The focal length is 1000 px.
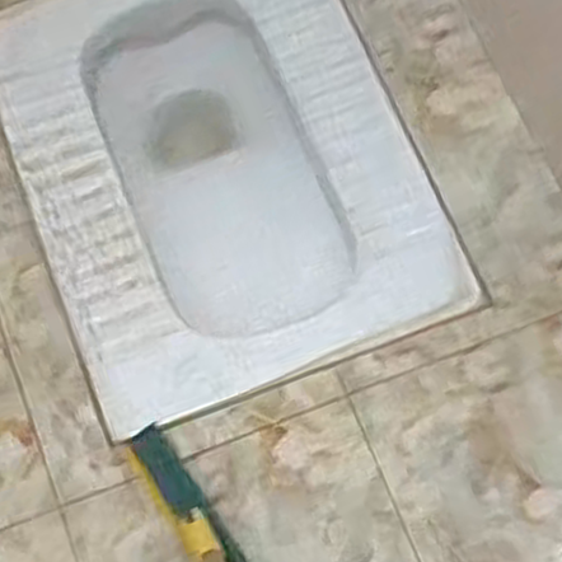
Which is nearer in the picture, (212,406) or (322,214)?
(212,406)

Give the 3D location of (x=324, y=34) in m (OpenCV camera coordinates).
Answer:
(0.050, -0.279, 1.155)

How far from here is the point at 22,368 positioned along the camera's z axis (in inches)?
39.34

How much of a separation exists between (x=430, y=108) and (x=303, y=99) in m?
0.14

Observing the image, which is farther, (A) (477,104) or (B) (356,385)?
(A) (477,104)

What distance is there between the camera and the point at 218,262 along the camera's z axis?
1.10 metres

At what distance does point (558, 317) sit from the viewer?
1.01 metres

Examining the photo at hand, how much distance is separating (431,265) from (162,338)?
0.29 meters

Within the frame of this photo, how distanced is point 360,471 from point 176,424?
18.5 centimetres

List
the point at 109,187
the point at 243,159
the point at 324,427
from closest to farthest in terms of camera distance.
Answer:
the point at 324,427 → the point at 109,187 → the point at 243,159

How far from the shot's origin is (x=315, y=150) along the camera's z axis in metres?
1.12

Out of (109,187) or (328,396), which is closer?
(328,396)

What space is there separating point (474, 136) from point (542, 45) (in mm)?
125

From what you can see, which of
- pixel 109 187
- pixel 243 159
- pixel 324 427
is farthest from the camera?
pixel 243 159

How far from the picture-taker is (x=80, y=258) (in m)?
1.05

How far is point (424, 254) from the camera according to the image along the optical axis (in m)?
1.05

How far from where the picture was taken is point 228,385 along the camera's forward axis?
39.27 inches

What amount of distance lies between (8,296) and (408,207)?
0.43 meters

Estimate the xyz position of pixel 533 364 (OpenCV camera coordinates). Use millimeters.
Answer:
(254, 84, 997)

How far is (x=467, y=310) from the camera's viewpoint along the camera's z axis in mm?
1021

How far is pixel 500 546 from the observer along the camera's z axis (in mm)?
922

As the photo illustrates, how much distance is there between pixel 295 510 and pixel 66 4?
64.1cm

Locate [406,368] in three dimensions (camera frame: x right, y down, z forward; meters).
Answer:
(0.128, 0.089, 1.012)
